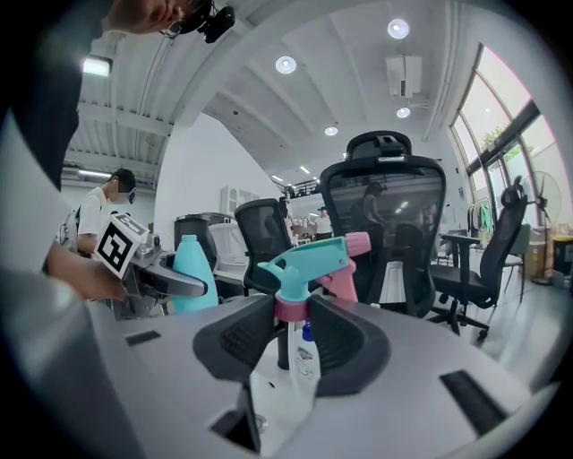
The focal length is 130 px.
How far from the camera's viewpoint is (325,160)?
5817 mm

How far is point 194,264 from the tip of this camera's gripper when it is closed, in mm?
167

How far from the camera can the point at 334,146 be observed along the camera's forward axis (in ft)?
16.988

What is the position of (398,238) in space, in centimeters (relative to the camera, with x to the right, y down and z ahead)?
(42.1, 4.2, 45.5)

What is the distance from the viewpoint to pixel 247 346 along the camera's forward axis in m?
0.070

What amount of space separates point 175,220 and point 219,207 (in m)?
1.265

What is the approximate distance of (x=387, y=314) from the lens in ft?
0.194

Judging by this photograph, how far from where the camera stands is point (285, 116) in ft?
12.918

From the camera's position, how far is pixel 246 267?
1087 mm

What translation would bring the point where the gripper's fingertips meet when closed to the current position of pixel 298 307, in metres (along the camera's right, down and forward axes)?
(0.012, 0.012, -0.003)

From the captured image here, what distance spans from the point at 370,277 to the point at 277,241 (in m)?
0.501

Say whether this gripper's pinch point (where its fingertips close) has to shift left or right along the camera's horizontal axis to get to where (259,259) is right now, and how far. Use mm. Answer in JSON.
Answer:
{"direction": "left", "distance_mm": 236}

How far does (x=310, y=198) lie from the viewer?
20.358 feet

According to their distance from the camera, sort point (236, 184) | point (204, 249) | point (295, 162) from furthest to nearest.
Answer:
1. point (295, 162)
2. point (236, 184)
3. point (204, 249)

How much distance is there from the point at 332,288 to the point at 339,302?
1.5 centimetres

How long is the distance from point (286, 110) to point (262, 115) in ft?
2.773

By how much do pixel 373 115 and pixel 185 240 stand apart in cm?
610.1

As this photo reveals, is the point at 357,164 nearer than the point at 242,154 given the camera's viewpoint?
Yes

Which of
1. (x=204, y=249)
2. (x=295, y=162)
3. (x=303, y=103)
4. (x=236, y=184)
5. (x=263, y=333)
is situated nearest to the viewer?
(x=263, y=333)

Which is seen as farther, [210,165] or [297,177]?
[297,177]

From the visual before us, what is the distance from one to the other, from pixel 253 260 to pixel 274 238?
0.371 meters

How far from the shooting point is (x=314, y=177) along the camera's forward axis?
660.6cm

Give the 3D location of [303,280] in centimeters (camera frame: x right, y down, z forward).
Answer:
(0.9, 4.2, 10.7)

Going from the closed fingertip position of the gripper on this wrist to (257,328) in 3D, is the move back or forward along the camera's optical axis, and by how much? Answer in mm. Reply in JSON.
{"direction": "back", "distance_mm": 24}

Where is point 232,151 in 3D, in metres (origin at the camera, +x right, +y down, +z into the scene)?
(-1.452, -1.871, 2.863)

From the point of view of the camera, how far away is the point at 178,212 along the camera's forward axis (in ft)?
4.677

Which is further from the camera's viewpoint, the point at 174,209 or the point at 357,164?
the point at 174,209
